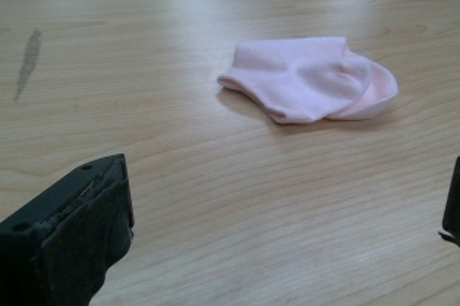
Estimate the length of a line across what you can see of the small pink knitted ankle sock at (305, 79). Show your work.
Physical size ~ 11.4 cm
Edge pixels: (222, 84), (391, 75)
Apparent size = sqrt((391 - 222)**2 + (84 - 75)**2) = 169 px
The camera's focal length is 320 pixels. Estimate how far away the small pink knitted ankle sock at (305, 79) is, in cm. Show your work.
Distance = focal length * physical size / apparent size = 320 * 11.4 / 169 = 21.6 cm
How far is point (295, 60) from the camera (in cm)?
22.3
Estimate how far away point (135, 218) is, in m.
0.146
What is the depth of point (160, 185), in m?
0.159
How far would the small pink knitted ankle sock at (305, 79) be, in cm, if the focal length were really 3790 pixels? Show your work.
Distance = focal length * physical size / apparent size = 3790 * 11.4 / 169 = 255.7 cm
